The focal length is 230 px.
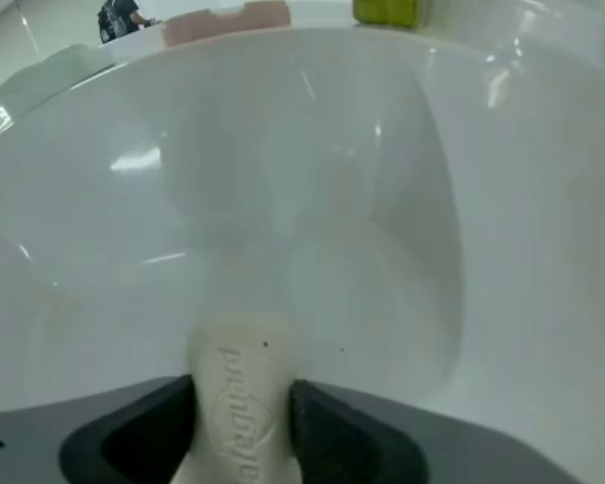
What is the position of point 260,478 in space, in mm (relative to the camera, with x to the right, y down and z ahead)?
(-11, 91, 62)

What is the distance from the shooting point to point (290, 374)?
93mm

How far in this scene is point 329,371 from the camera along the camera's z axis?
0.112 metres

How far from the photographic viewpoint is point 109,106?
0.098 metres

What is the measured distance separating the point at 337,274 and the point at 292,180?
6.0 centimetres

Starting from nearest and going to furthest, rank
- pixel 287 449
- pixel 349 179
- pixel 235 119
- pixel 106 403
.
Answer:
pixel 106 403, pixel 287 449, pixel 235 119, pixel 349 179

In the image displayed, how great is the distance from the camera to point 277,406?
8.2 centimetres

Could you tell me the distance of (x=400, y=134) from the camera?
128mm

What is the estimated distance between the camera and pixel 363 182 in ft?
0.472

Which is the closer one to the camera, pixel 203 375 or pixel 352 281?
pixel 203 375

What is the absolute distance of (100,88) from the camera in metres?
0.093

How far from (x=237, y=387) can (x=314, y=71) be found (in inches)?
6.33

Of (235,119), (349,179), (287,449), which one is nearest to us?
(287,449)

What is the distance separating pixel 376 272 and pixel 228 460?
0.399 feet

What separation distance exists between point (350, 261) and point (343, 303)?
0.026m

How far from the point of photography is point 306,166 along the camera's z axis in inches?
5.29

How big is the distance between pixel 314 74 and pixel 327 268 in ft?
0.358

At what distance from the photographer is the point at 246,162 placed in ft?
0.417

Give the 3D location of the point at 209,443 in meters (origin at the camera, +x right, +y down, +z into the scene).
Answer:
(-0.034, 0.083, 0.069)

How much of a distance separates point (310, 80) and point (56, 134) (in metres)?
0.163

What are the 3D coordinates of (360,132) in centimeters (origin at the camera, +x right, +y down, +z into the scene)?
(3.4, -6.2, 13.0)

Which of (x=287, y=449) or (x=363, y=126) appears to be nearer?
(x=287, y=449)

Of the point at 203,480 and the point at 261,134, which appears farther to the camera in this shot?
the point at 261,134
